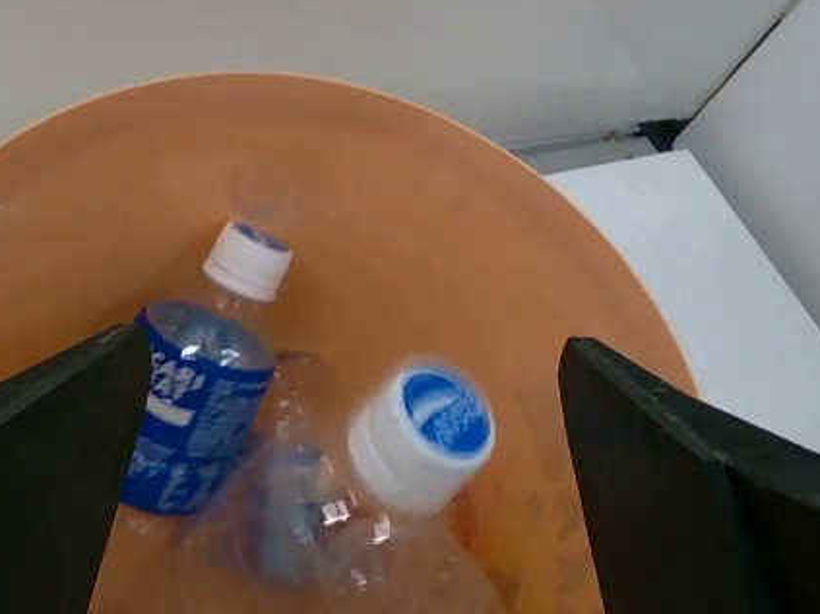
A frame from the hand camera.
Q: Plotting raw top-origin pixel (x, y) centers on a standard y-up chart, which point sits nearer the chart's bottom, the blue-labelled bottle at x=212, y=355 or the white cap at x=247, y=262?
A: the white cap
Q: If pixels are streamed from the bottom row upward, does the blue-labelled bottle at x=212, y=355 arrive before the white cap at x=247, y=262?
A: yes
